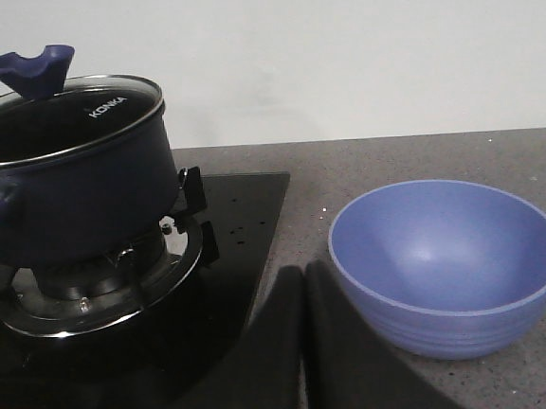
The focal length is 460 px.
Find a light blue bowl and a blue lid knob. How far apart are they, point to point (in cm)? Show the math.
Light blue bowl: pixel (449, 264), depth ~ 37.4 cm
Blue lid knob: pixel (36, 78), depth ~ 35.1 cm
Difference across the image ~ 34.9 cm
Depth difference = 37.4 - 35.1 = 2.3 cm
Distance = sqrt(difference across the image**2 + depth difference**2) = sqrt(34.9**2 + 2.3**2) = 35.0 cm
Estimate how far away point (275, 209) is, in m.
0.500
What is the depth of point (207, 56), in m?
0.624
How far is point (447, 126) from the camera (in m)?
0.639
